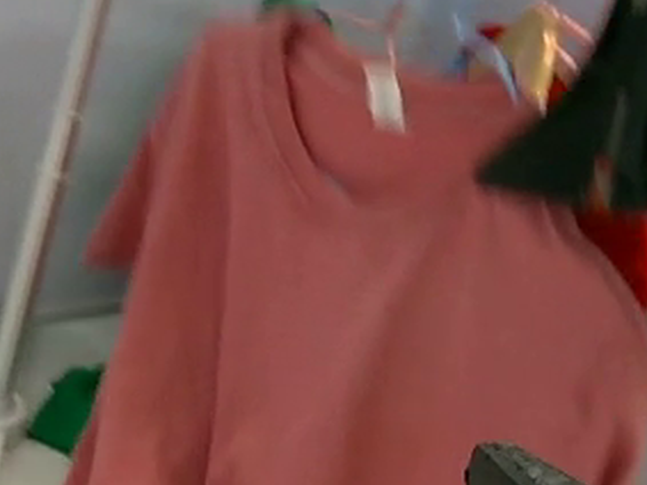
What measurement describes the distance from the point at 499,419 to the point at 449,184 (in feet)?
0.420

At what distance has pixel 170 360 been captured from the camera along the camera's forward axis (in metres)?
0.596

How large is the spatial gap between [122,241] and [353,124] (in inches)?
10.00

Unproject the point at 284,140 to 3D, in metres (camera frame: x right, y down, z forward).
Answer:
(-0.024, -0.060, 0.550)

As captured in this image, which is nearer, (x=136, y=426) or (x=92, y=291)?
(x=136, y=426)

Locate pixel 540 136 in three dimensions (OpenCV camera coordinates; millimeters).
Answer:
(100, -48, 436)

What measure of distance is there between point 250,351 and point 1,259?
43.5 cm

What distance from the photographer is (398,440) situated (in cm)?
50.9

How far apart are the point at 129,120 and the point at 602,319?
584 millimetres

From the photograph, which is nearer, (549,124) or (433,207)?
(549,124)

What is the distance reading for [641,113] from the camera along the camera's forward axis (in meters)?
0.390

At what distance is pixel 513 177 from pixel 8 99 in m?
0.521

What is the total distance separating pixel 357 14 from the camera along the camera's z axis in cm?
103.4

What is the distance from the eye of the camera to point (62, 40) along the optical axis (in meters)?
0.805

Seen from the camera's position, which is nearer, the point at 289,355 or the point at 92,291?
the point at 289,355

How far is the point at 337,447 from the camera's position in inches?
20.26

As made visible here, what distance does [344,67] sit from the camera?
1.785ft

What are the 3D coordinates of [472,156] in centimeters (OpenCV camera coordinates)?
(7.6, -4.3, 48.5)

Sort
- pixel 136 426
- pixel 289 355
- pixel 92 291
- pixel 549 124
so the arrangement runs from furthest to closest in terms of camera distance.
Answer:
pixel 92 291 > pixel 136 426 > pixel 289 355 > pixel 549 124

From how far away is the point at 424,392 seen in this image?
0.500 meters

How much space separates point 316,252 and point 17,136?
1.354ft

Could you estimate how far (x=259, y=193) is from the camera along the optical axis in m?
0.556

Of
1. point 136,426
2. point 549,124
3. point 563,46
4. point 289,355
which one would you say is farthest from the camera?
point 136,426
